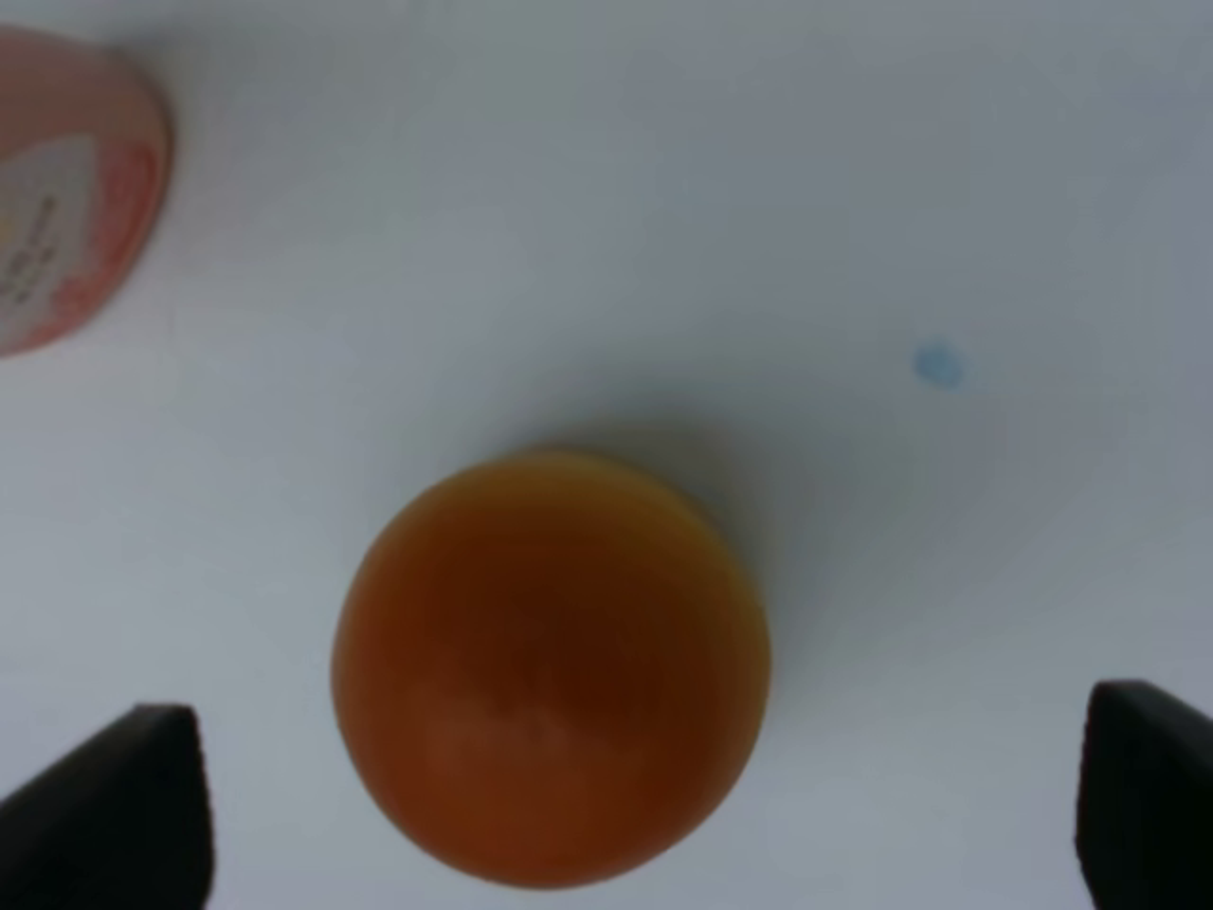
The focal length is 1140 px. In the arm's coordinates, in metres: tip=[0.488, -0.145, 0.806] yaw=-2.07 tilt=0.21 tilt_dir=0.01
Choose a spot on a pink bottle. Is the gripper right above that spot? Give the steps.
Pink bottle: at (82, 122)
Going straight down, the gripper lands at: (667, 616)
Offset right in the picture ≈ -0.091 m
Offset up in the picture ≈ 0.070 m
Picture right, in the arm's axes = (cos(yaw), sin(yaw)) = (cos(-2.07), sin(-2.07)) = (-0.479, -0.878)
Picture up, in the arm's axes = (-sin(yaw), cos(yaw)) = (0.878, -0.479)
Move = offset right × picture right + offset up × picture up = -0.091 × (-0.479, -0.878) + 0.070 × (0.878, -0.479) = (0.105, 0.046) m
New position = tip + move = (0.488, -0.145) + (0.105, 0.046) = (0.593, -0.099) m
Distance to move = √(0.105² + 0.046²) = 0.115 m
Lined up (within 0.02 m)? 0.115 ≥ 0.02, so no
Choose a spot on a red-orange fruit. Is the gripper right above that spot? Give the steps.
Red-orange fruit: at (554, 649)
Going straight down, the gripper lands at: (667, 616)
Offset right in the picture ≈ -0.016 m
Offset up in the picture ≈ -0.003 m
Picture right, in the arm's axes = (cos(yaw), sin(yaw)) = (cos(-2.07), sin(-2.07)) = (-0.479, -0.878)
Picture up, in the arm's axes = (-sin(yaw), cos(yaw)) = (0.878, -0.479)
Move = offset right × picture right + offset up × picture up = -0.016 × (-0.479, -0.878) + (-0.003) × (0.878, -0.479) = (0.005, 0.015) m
New position = tip + move = (0.488, -0.145) + (0.005, 0.015) = (0.493, -0.130) m
Distance to move = √(0.005² + 0.015²) = 0.016 m
Lined up (within 0.02 m)? 0.016 < 0.02, so yes
